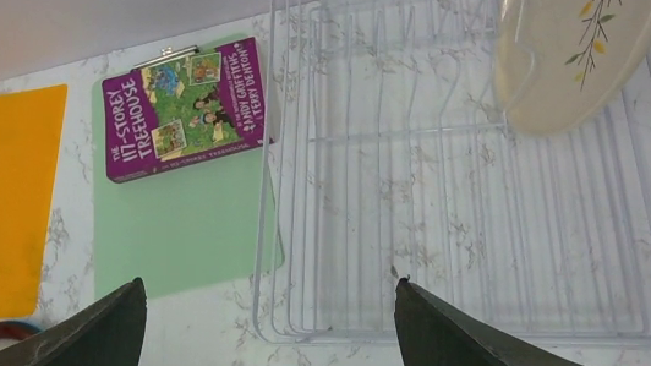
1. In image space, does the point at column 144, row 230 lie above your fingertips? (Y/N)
Y
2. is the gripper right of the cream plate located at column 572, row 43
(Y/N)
N
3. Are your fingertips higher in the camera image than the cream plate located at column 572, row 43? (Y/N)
N
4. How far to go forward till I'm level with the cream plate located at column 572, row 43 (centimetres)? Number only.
25.5
